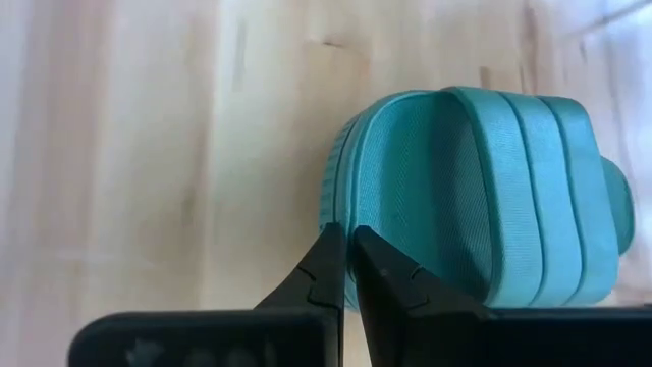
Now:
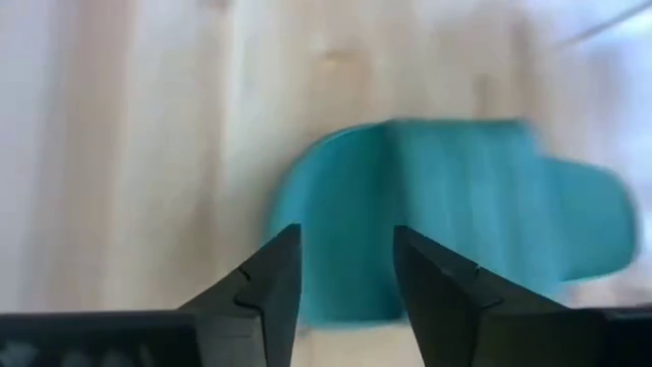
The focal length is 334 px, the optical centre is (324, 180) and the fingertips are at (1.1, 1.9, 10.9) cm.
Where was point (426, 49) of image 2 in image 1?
[428, 40]
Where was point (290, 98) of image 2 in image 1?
[283, 89]
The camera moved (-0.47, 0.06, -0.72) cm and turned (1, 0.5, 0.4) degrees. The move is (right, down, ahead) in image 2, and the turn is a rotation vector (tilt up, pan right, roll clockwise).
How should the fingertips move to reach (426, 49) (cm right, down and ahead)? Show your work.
Same point in image 1: (428, 40)
Lens distortion: small
With the camera's turn undone = (428, 40) rotated by (-1, -0.5, -0.4) degrees = (423, 46)
Shift in x = 423 - 426 = -3 px, too small to triangulate
Depth ≈ 22.3 cm
Right of the camera = (x - centre x) * depth / focal length = (426 - 324) * 22.3 / 334 = 6.8 cm
Down from the camera = (y - centre y) * depth / focal length = (49 - 180) * 22.3 / 334 = -8.7 cm
From the fingertips = (right, down, depth) - fingertips = (6.8, -8.7, 22.3) - (1.1, 1.9, 10.9) = (5.7, -10.6, 11.4) cm
Is that point where the fingertips would close? no
